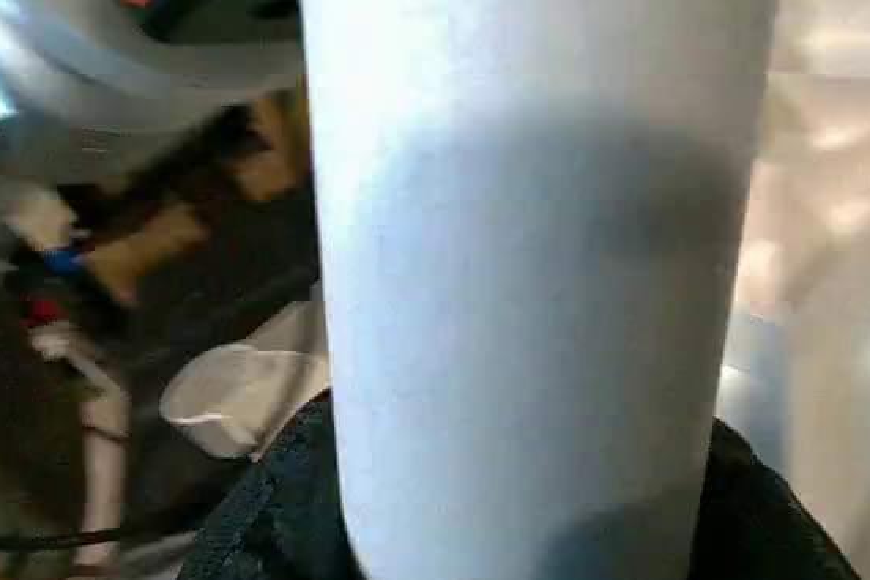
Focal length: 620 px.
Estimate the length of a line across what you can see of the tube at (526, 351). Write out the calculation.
Real size ≈ 4.0 cm
Edges: (331, 351), (721, 351)
Size in the image = 721 - 331 = 390 px
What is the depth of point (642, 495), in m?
0.063
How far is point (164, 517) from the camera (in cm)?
33.2
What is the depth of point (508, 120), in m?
0.048
